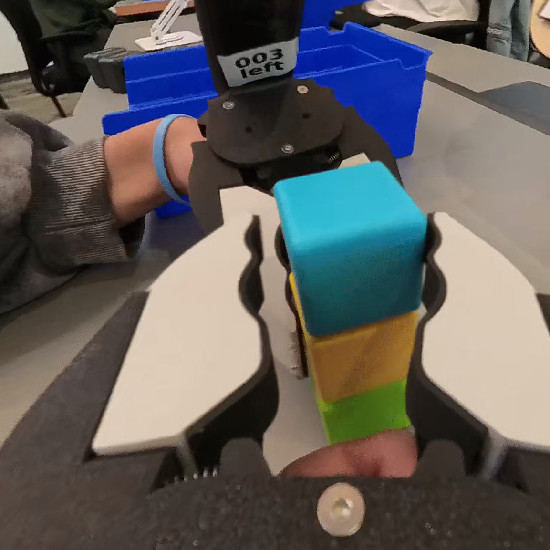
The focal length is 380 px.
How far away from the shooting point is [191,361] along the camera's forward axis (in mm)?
79

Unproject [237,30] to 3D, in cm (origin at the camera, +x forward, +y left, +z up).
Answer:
(15.9, 1.4, 10.3)

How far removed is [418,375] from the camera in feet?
0.228

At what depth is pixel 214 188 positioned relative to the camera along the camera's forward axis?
0.615 feet

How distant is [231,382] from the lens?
0.074 meters

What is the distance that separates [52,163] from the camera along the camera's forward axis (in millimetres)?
286

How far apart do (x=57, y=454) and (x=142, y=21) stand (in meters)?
2.074

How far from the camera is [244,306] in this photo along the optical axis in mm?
91

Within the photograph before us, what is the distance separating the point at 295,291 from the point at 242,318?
7.0 cm

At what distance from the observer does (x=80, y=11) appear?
1878mm

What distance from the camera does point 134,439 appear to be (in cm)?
6.8

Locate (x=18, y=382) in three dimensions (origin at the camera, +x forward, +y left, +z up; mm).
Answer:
(267, 146, -61)

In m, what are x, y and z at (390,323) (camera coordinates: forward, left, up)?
(0.131, -0.042, -0.017)

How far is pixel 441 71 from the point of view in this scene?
0.581 metres
